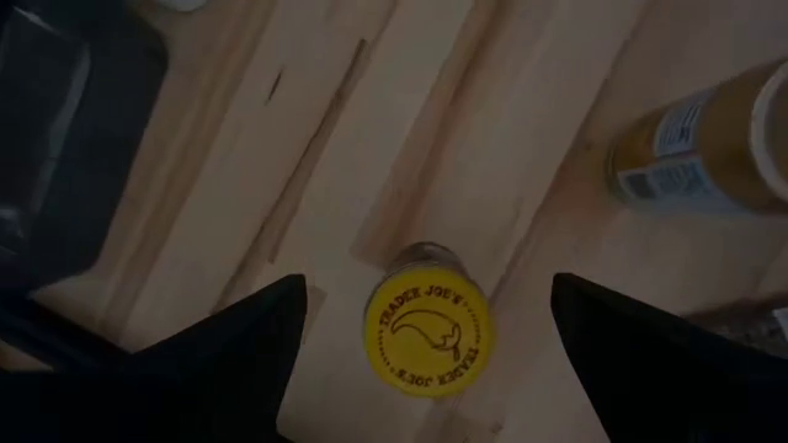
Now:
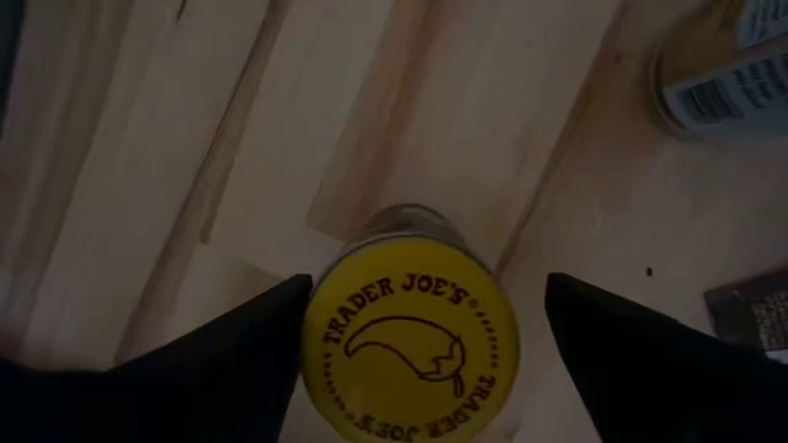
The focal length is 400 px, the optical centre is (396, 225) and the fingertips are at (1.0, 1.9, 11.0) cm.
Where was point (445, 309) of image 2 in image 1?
[449, 306]
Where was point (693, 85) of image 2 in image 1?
[633, 174]
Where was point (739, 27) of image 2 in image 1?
[654, 144]
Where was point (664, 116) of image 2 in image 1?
[618, 191]
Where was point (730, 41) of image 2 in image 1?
[650, 151]
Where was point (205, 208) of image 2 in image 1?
[274, 236]
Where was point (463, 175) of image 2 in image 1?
[471, 224]
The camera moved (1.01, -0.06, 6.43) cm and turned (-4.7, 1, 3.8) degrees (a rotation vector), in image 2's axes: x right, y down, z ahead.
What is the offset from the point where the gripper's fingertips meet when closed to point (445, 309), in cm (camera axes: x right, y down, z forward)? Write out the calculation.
Match in image 1: (449, 306)
Lens distortion: small
With the camera's turn undone = (449, 306) rotated by (4.7, -1, -3.8) degrees = (445, 269)
Shift in y = 269 - 309 = -40 px
Pixels from centre = 269 - 225 = 44 px
Depth = (focal length × move down - pixels from centre × move ahead) / shift = (400 × (-0.06) - 44 × 6.43) / (-40) = (-24 - 282.92) / (-40) = -306.92 / (-40) = 7.7 cm
Right of the camera = (x - centre x) × depth / focal length = (445 - 396) × 7.7 / 400 = 0.9 cm
Down from the camera = (y - centre y) × depth / focal length = (309 - 225) × 7.7 / 400 = 1.6 cm
Offset = (right, down, depth) - fingertips = (0.9, 1.6, 7.7) - (1.0, 1.9, 11.0) = (-0.1, -0.3, -3.3) cm
Between the fingers? maybe
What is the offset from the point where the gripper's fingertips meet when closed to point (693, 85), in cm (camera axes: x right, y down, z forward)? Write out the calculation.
Match in image 1: (633, 174)
Lens distortion: small
With the camera's turn undone = (633, 174) rotated by (4.7, -1, -3.8) degrees = (622, 125)
Shift in x = 622 - 693 = -71 px
Pixels from centre = 622 - 396 = 226 px
Depth = (focal length × move right - pixels from centre × move ahead) / shift = (400 × 1.01 - 226 × 6.43) / (-71) = (404 - 1453.18) / (-71) = -1049.18 / (-71) = 14.8 cm
Right of the camera ≈ 11.2 cm
Down from the camera ≈ -5.3 cm
Offset = (right, down, depth) - fingertips = (11.2, -5.3, 14.8) - (1.0, 1.9, 11.0) = (10.2, -7.2, 3.8) cm
Between the fingers? no
